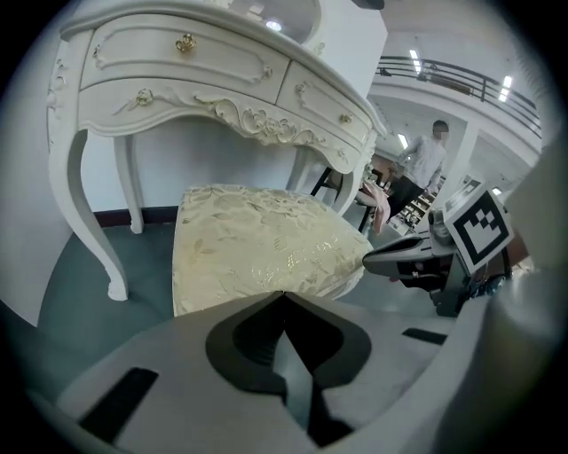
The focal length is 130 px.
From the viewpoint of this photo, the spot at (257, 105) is 9 in away.
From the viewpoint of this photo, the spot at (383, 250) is 7 in away.
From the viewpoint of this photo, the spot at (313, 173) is 35 in away.
